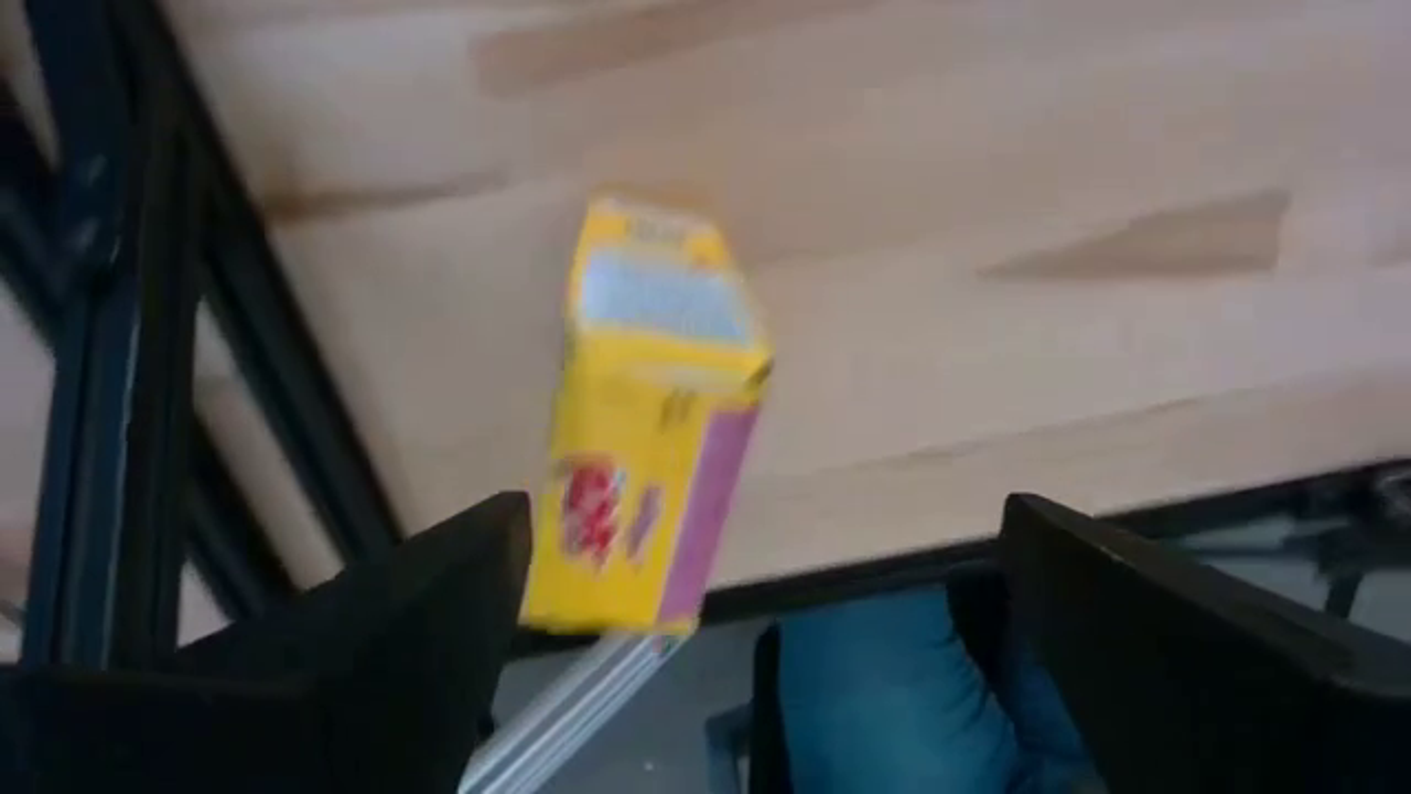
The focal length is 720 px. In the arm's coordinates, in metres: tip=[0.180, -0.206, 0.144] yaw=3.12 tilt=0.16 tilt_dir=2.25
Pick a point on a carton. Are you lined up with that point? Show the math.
Carton: at (669, 356)
Spot straight below the gripper: (742, 416)
Offset right in the image ≈ -0.014 m
Offset up in the image ≈ 0.013 m
Image right, in the arm's axes = (cos(yaw), sin(yaw)) = (cos(3.12), sin(3.12)) = (-1.000, 0.022)
Image up, in the arm's axes = (-sin(yaw), cos(yaw)) = (-0.022, -1.000)
Move = offset right · image right + offset up · image up = -0.014 · (-1.000, 0.022) + 0.013 · (-0.022, -1.000) = (0.014, -0.013) m
Target = tip + move = (0.180, -0.206) + (0.014, -0.013) = (0.194, -0.219) m
Distance to move = √(0.014² + (-0.013)²) = 0.019 m
Lined up (within 0.02 m)? 0.019 < 0.02, so yes
